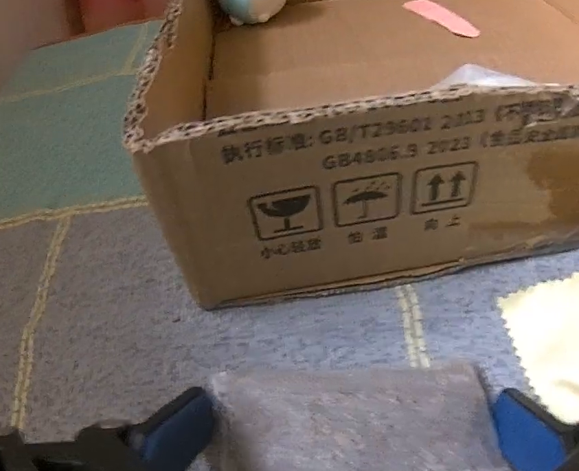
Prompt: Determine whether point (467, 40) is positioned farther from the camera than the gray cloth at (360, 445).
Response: yes

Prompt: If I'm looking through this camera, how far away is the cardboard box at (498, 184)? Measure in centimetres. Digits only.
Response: 15.3

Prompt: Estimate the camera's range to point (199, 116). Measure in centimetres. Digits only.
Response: 22.4

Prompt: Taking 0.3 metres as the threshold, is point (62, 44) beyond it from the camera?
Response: yes

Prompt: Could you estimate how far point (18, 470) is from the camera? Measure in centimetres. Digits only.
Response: 7.3

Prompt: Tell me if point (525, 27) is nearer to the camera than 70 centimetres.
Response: yes

